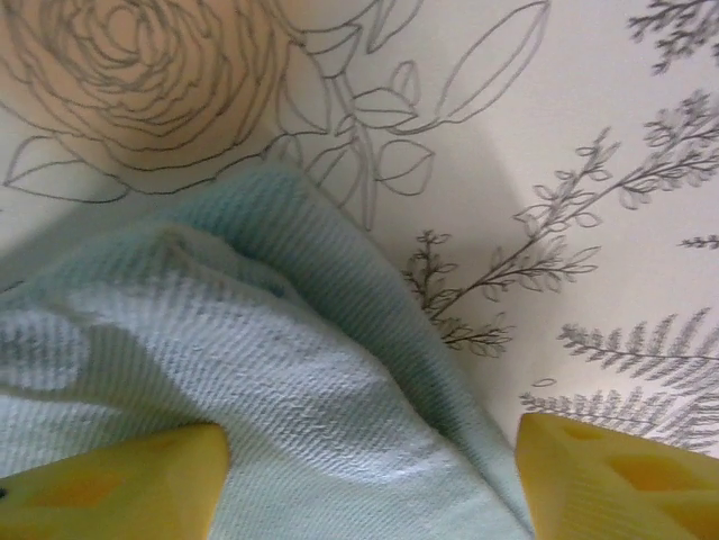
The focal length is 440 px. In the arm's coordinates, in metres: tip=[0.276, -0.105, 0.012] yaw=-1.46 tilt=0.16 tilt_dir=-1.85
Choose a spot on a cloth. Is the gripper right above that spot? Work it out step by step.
Cloth: at (243, 309)
Where the gripper would land: (368, 436)
Offset right in the image ~ -0.020 m
Offset up in the image ~ 0.040 m
Image right, in the arm's axes = (cos(yaw), sin(yaw)) = (cos(-1.46), sin(-1.46)) = (0.111, -0.994)
Image up, in the arm's axes = (-sin(yaw), cos(yaw)) = (0.994, 0.111)
Move = offset right * image right + offset up * image up = -0.020 * (0.111, -0.994) + 0.040 * (0.994, 0.111) = (0.038, 0.024) m
Goal = tip + move = (0.276, -0.105) + (0.038, 0.024) = (0.314, -0.081) m
Distance to move = sqrt(0.038**2 + 0.024**2) = 0.045 m
Lined up (within 0.02 m)? 0.045 >= 0.02, so no
